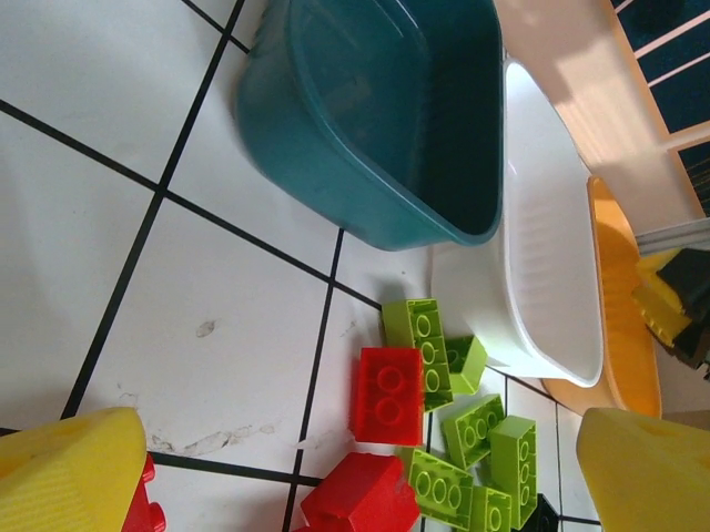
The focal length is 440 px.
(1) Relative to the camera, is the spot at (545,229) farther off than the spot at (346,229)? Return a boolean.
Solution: True
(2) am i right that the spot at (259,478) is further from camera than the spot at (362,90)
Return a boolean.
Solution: False
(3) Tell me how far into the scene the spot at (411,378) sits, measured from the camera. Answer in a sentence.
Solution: The depth at the spot at (411,378) is 0.223 metres.
